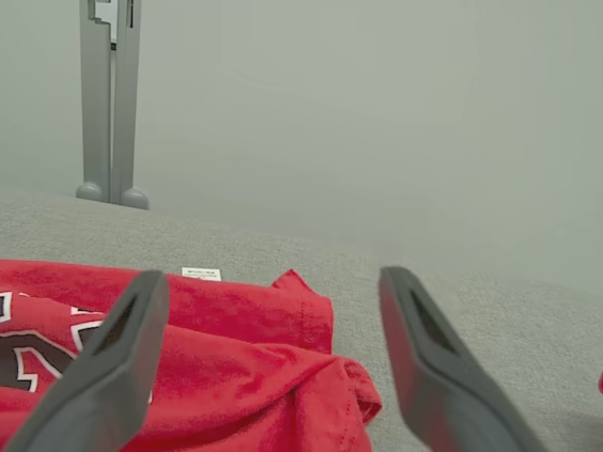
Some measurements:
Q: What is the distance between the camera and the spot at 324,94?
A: 71.3 centimeters.
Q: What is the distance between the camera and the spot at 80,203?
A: 43.4 centimeters.
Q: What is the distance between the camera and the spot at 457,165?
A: 76.3 centimeters.
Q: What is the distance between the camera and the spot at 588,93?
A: 72.4 centimeters.
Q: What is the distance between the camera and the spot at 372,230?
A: 80.5 centimeters.
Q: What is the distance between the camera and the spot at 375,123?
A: 73.2 centimeters.
